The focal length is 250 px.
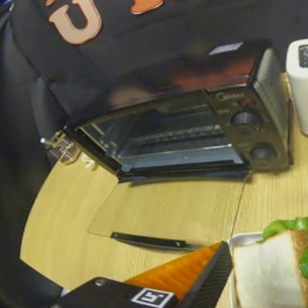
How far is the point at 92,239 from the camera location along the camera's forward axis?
0.529 m

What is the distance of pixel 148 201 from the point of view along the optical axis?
491 millimetres

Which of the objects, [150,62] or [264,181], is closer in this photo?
[264,181]

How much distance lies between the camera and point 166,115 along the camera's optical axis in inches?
23.58

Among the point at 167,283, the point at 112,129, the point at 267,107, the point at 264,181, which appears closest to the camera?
the point at 167,283

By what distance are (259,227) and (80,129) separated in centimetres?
36.3

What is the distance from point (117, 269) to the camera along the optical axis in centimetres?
42.4

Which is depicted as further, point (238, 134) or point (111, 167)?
point (111, 167)

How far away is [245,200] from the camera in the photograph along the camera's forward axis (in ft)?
1.168

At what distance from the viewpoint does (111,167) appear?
21.29 inches

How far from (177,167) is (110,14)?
2.084 ft

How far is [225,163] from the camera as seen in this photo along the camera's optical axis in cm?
38.5

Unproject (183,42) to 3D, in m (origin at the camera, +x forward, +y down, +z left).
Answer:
(0.687, -0.369, -0.049)

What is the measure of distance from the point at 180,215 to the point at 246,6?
0.575 m

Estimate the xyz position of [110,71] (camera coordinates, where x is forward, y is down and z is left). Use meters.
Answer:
(0.926, -0.341, 0.202)

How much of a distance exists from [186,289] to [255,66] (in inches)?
10.86

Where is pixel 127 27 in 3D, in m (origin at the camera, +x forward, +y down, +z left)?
(0.722, -0.440, 0.142)

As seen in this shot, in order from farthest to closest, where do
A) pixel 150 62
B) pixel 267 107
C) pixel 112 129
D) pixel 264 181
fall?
1. pixel 150 62
2. pixel 112 129
3. pixel 264 181
4. pixel 267 107

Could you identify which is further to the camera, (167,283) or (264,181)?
(264,181)

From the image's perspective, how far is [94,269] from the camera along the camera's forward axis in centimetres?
46.3

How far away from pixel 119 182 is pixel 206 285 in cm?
45.8

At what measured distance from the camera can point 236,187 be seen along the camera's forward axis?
15.02 inches

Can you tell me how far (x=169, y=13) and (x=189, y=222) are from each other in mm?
618
